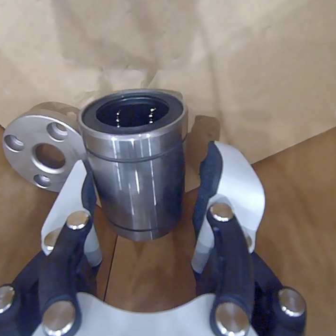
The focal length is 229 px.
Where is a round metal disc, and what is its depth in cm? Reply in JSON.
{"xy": [38, 152], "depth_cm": 13.5}
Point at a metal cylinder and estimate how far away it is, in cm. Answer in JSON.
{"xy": [133, 167], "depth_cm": 9.5}
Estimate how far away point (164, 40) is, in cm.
10.9
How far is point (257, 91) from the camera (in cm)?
12.0
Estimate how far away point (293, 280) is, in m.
0.096
